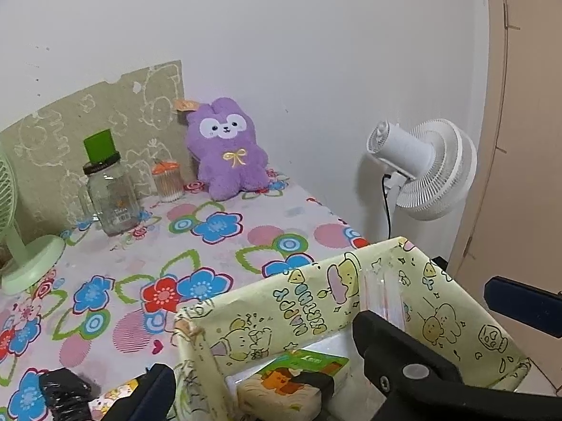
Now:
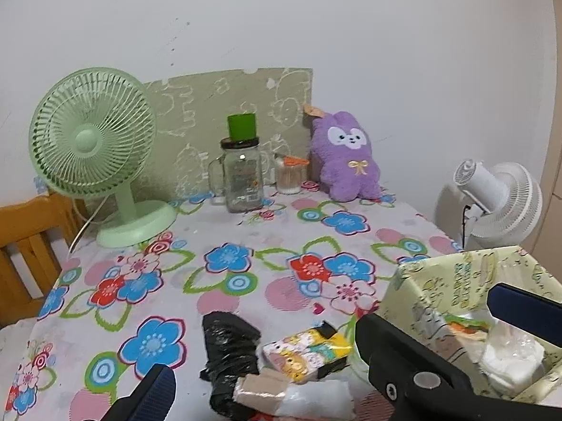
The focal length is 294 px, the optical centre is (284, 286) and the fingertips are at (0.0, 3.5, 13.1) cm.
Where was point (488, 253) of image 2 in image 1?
[338, 261]
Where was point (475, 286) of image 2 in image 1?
[328, 306]
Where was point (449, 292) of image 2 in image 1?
[280, 325]
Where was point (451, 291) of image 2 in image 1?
[283, 322]
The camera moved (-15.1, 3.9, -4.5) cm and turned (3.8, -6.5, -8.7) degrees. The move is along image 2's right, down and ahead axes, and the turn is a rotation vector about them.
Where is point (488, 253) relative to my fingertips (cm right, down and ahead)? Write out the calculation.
Match in image 1: (338, 261)
Lens distortion: too large to triangulate
Depth ≈ 25.4 cm
Right of the camera ≈ 21.5 cm
Down from the camera ≈ -3.5 cm
Offset = (right, down, depth) − fingertips = (21.5, -3.5, 25.4) − (0.0, 3.5, 13.1) = (21.5, -7.0, 12.3) cm
If I closed now, would that point be between the fingertips? no
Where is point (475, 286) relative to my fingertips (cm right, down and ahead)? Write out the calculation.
Match in image 1: (328, 306)
Lens distortion: too large to triangulate
Depth ≈ 27.3 cm
Right of the camera ≈ 20.9 cm
Down from the camera ≈ 0.0 cm
Offset = (right, down, depth) − fingertips = (20.9, 0.0, 27.3) − (0.0, 3.5, 13.1) = (20.9, -3.5, 14.2) cm
If I closed now, would that point be between the fingertips? no
